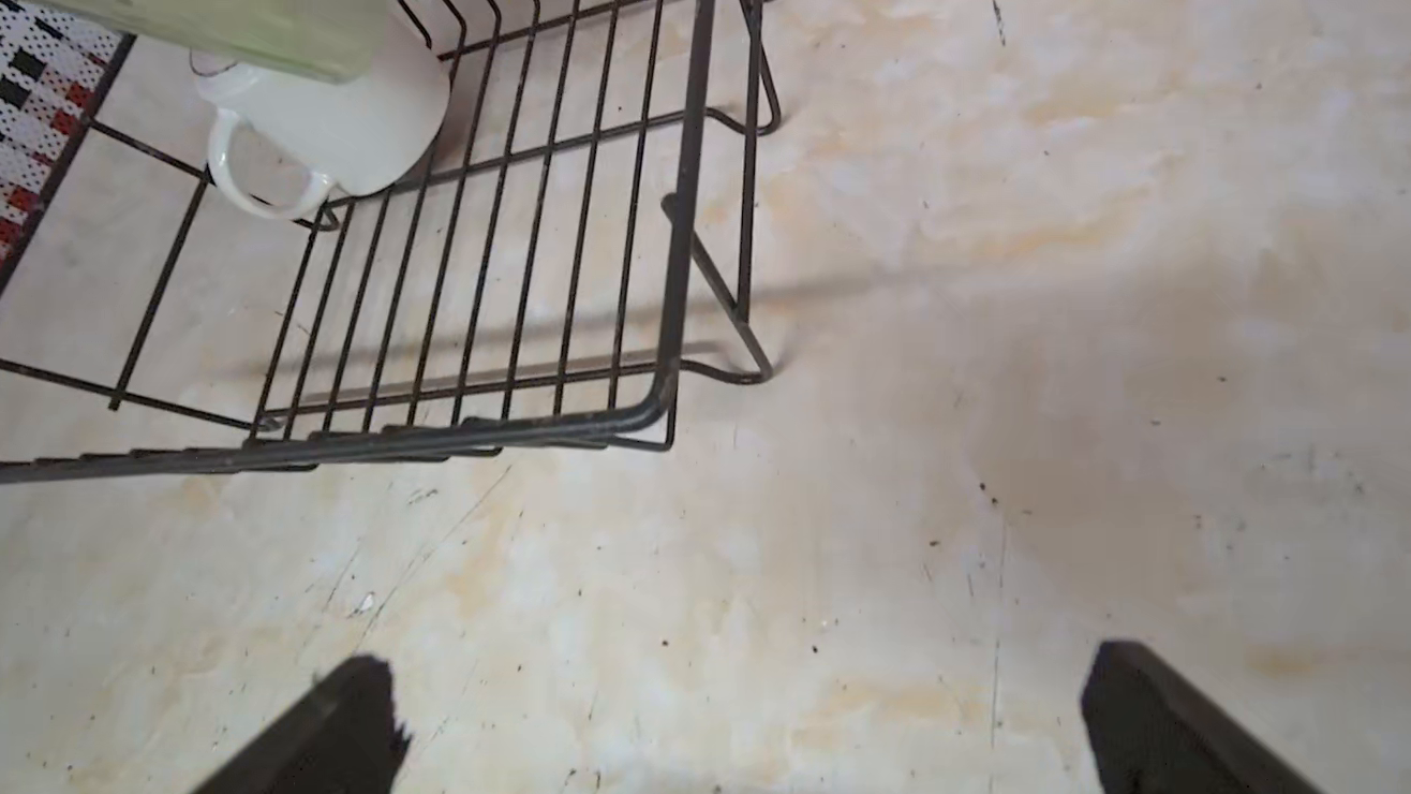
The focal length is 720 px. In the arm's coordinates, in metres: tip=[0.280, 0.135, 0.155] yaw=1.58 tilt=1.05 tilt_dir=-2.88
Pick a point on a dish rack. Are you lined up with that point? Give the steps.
Dish rack: at (475, 333)
Going straight down, the gripper lands at: (928, 730)
Error right in the image: about -0.188 m
Error up in the image: about 0.154 m
Image right, in the arm's axes = (cos(yaw), sin(yaw)) = (cos(1.58), sin(1.58)) = (-0.009, 1.000)
Image up, in the arm's axes = (-sin(yaw), cos(yaw)) = (-1.000, -0.009)
Move = error right * image right + error up * image up = -0.188 * (-0.009, 1.000) + 0.154 * (-1.000, -0.009) = (-0.152, -0.189) m
New position = tip + move = (0.280, 0.135) + (-0.152, -0.189) = (0.128, -0.054) m
Length of the move = sqrt((-0.152)^2 + (-0.189)^2) = 0.243 m
Lined up (within 0.02 m)? 0.243 >= 0.02, so no
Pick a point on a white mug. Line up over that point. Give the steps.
White mug: at (360, 128)
Going straight down, the gripper lands at: (928, 730)
Error right in the image: about -0.226 m
Error up in the image: about 0.237 m
Image right, in the arm's axes = (cos(yaw), sin(yaw)) = (cos(1.58), sin(1.58)) = (-0.009, 1.000)
Image up, in the arm's axes = (-sin(yaw), cos(yaw)) = (-1.000, -0.009)
Move = error right * image right + error up * image up = -0.226 * (-0.009, 1.000) + 0.237 * (-1.000, -0.009) = (-0.235, -0.228) m
New position = tip + move = (0.280, 0.135) + (-0.235, -0.228) = (0.045, -0.093) m
Length of the move = sqrt((-0.235)^2 + (-0.228)^2) = 0.327 m
Lined up to begin with (within 0.02 m)? 0.327 >= 0.02, so no
